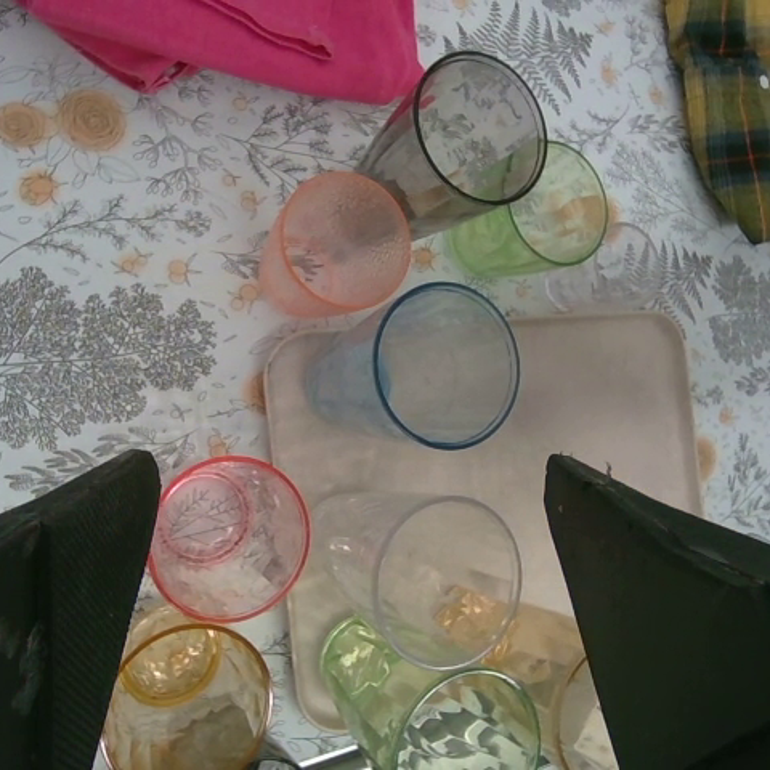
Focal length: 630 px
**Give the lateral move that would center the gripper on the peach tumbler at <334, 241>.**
left by 11 millimeters

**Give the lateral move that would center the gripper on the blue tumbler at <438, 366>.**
right by 55 millimeters

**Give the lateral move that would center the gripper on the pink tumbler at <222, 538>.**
left by 80 millimeters

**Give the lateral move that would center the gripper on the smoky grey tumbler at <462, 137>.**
right by 69 millimeters

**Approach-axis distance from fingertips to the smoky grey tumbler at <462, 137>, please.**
290 millimeters

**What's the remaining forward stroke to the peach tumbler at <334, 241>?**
267 millimeters

